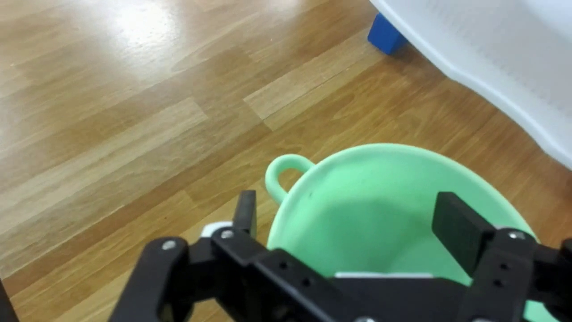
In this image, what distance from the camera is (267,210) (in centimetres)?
23.1

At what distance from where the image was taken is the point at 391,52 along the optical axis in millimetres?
318

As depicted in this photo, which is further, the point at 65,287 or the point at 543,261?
the point at 65,287

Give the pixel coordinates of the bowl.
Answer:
(379, 179)

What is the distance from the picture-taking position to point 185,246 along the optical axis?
0.108 metres

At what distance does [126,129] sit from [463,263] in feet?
0.760

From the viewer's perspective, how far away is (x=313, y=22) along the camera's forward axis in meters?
0.325

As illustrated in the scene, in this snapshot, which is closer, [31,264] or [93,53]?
[31,264]

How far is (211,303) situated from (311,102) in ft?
0.565

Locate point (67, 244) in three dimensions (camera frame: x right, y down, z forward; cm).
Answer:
(-13.6, 5.1, 20.4)

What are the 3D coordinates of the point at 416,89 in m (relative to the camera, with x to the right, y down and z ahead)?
(0.120, -0.067, 0.301)

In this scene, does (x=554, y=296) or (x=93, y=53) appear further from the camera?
(x=93, y=53)

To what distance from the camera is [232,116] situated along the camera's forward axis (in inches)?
10.36

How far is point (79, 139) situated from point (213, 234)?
0.587ft

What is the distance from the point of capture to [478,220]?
0.129 metres

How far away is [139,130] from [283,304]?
8.09 inches

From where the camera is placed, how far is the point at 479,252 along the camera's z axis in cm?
12.6

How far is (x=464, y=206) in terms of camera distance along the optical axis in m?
0.139
